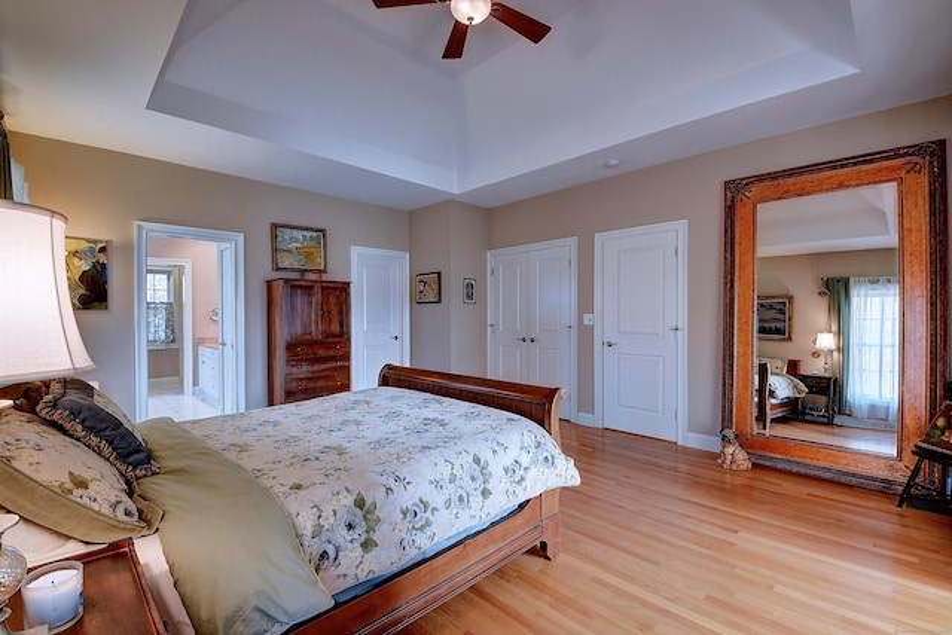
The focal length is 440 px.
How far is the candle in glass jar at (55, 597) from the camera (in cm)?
72.9
